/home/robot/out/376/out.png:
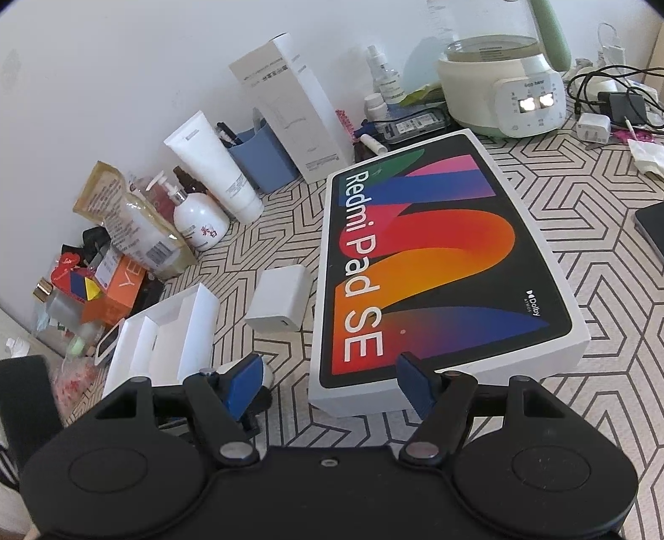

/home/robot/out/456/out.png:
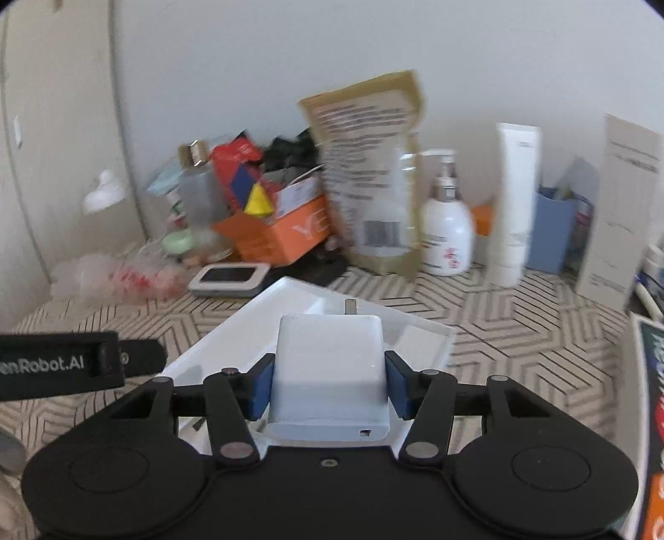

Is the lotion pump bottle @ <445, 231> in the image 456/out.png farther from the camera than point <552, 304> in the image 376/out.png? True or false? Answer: true
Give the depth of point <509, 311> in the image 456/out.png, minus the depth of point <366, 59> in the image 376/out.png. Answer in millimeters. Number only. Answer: -128
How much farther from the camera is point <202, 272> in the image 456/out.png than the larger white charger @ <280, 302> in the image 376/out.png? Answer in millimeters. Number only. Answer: 105
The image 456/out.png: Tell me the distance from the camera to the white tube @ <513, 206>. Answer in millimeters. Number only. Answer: 279
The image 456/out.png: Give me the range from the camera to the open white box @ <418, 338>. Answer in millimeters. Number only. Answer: 225
